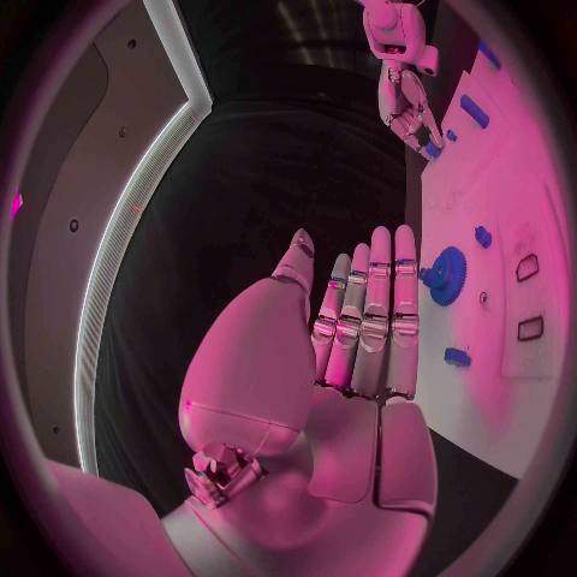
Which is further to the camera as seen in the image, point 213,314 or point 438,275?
point 213,314

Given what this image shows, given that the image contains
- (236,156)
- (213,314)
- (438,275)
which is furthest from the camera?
(236,156)

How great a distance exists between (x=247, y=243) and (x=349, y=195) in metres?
0.464

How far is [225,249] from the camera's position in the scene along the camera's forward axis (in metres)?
0.655

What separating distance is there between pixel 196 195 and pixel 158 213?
1.078 feet

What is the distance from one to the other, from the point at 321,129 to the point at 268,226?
1.986ft

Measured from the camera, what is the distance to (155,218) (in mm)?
789

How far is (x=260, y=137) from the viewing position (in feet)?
2.657

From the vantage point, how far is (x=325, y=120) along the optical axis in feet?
2.553

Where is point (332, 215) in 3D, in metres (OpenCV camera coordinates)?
(0.164, -0.235, 0.620)

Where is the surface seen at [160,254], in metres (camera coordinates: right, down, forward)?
(-0.720, -0.151, 0.715)

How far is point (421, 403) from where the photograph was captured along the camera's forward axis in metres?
0.141

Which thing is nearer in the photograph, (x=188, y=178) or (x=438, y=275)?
(x=438, y=275)

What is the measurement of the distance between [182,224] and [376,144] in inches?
43.67

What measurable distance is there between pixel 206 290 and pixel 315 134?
867mm

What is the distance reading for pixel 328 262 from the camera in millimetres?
578

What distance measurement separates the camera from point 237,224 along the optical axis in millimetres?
675

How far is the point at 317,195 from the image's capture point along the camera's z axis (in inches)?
25.65

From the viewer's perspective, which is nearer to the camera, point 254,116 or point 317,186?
point 317,186

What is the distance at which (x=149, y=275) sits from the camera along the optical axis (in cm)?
69.8

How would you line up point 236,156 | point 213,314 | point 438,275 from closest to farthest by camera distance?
point 438,275
point 213,314
point 236,156

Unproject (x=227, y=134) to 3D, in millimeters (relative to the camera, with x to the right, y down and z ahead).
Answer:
(-439, -853, 878)

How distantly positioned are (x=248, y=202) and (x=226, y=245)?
191 mm
